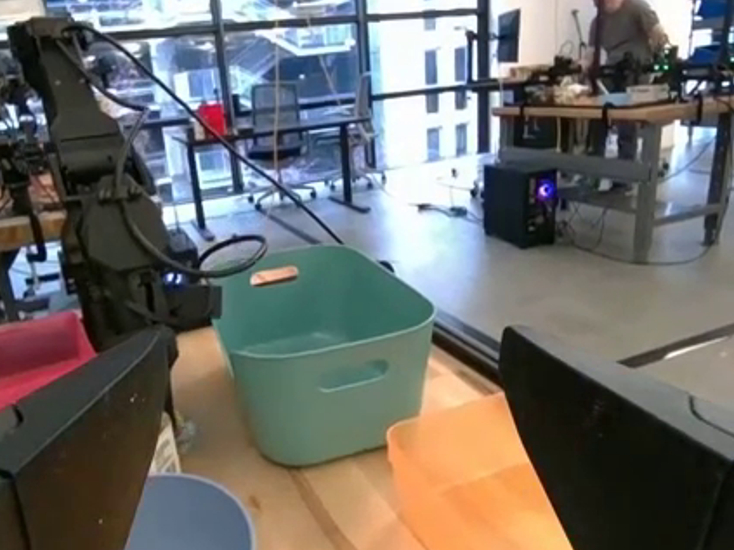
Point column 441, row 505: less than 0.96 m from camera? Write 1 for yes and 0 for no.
1

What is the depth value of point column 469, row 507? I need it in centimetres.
44.1 cm

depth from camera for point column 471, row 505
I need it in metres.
0.443 m

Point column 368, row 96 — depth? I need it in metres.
5.130 m

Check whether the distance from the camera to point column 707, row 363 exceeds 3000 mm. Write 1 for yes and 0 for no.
0

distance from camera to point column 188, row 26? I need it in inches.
174.0 in

